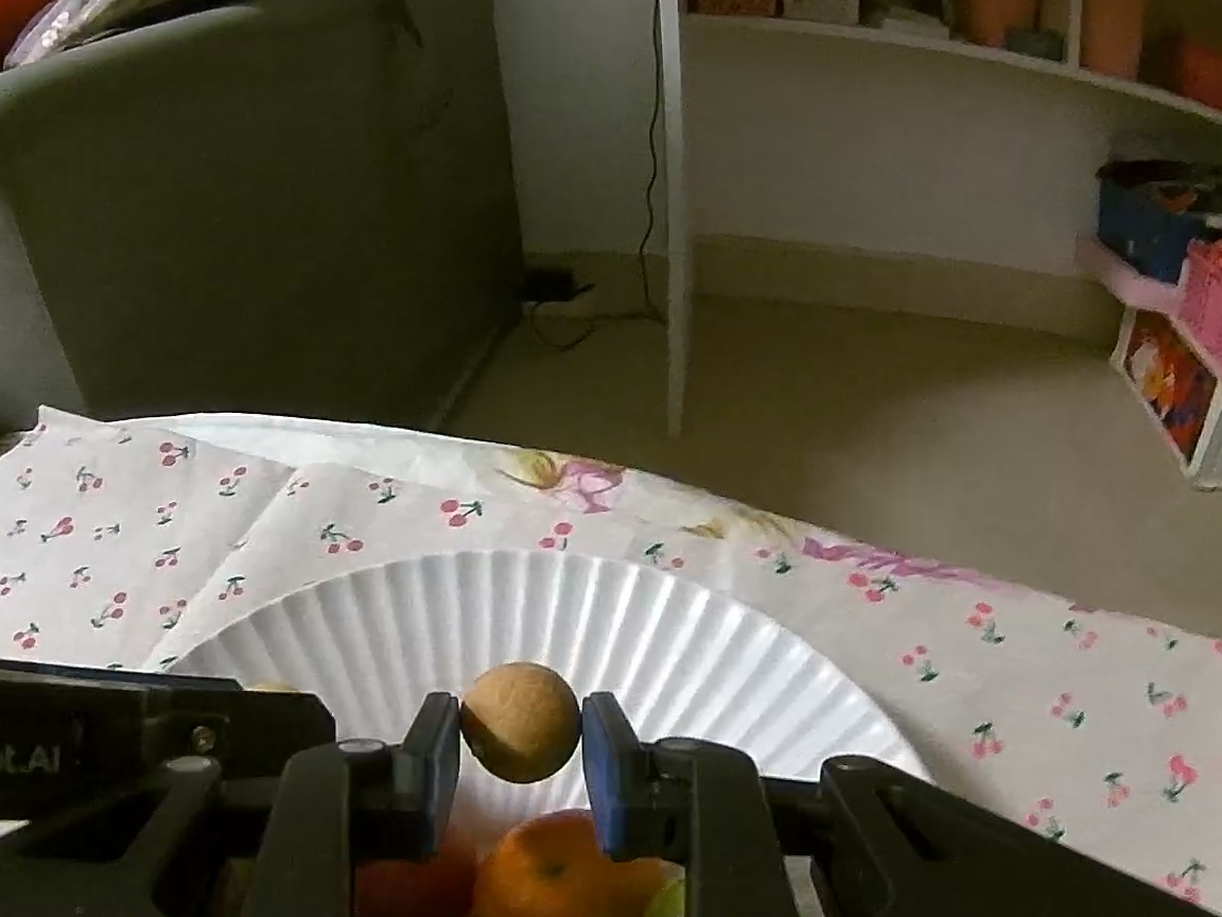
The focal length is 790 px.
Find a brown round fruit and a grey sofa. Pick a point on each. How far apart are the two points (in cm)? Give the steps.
Brown round fruit: pixel (521, 734), depth ≈ 13.2 cm
Grey sofa: pixel (187, 191), depth ≈ 41.1 cm
Gap across the image ≈ 30.9 cm
Depth gap = 41.1 - 13.2 = 27.9 cm
Straight-line distance = sqrt(gap across the image^2 + depth gap^2) = sqrt(30.9^2 + 27.9^2) = 41.6 cm
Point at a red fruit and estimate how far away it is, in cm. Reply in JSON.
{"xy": [415, 881], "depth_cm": 15.4}
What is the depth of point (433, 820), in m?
0.095
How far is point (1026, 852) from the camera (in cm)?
6.1
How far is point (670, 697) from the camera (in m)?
0.192
